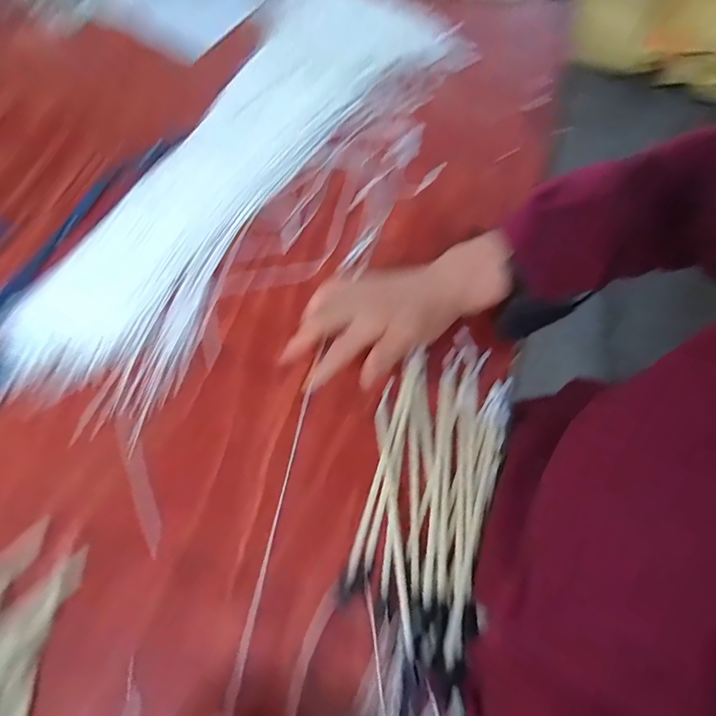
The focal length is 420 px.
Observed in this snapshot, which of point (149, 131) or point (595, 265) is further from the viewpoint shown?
point (149, 131)

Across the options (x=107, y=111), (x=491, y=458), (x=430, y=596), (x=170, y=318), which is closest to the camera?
(x=430, y=596)

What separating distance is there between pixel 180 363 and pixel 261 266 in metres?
0.13

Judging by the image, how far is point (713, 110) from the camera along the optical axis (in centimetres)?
140.7

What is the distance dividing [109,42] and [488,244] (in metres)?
0.65

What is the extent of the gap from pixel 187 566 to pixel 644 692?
1.005 ft

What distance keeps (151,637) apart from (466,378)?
321 mm

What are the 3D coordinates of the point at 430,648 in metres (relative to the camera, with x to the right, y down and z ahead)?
(0.052, 0.205, 0.305)

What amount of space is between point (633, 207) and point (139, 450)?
0.44m

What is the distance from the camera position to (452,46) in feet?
1.77

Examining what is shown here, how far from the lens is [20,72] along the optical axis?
62.6cm

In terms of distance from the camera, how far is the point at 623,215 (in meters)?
0.31

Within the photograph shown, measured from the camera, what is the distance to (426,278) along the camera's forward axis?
1.207ft

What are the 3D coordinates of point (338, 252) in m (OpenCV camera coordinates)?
(-0.020, -0.113, 0.445)

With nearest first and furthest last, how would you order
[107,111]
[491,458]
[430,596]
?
1. [430,596]
2. [491,458]
3. [107,111]

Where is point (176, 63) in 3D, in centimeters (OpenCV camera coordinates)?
(-26.8, -43.6, 61.8)

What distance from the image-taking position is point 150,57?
24.21 inches

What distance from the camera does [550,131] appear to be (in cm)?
51.6

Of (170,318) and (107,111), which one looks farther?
(107,111)

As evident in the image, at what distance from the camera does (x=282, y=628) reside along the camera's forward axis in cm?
33.1

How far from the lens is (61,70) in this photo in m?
0.63

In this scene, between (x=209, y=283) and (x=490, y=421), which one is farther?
(x=209, y=283)

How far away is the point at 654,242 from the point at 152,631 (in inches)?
18.90
